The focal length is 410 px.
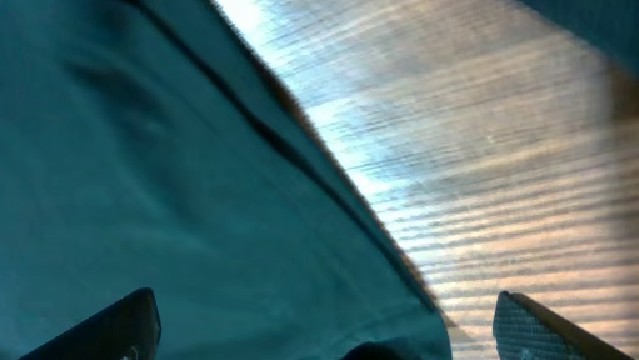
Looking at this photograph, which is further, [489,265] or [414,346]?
[414,346]

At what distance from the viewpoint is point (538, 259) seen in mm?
125

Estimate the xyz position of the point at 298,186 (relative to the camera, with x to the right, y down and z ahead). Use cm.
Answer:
(-0.7, 0.2, 13.5)

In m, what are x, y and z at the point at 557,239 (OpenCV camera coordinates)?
(0.071, 0.018, 0.119)

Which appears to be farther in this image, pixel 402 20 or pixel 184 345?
pixel 184 345

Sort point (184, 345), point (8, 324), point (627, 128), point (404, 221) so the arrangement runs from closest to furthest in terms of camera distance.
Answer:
point (627, 128)
point (404, 221)
point (184, 345)
point (8, 324)

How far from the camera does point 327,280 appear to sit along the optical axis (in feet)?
0.524

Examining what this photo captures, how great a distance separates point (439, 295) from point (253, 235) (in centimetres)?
7.3

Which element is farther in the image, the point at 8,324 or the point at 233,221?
the point at 8,324

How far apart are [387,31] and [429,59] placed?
0.013 m

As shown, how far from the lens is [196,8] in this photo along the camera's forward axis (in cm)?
10.8

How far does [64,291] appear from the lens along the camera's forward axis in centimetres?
23.4

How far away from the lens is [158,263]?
0.188 metres

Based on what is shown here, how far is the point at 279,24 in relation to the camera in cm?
10.4

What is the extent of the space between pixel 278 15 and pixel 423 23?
0.037 metres

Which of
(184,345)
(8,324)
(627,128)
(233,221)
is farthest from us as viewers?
(8,324)

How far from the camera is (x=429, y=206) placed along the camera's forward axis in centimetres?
12.5

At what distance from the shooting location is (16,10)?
126 millimetres

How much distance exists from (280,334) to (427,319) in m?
0.072

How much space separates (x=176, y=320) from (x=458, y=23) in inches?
7.73

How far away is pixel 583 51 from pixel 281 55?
0.240 feet

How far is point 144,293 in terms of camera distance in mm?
90

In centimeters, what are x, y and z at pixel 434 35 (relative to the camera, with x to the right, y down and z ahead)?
(2.8, -3.5, 9.4)
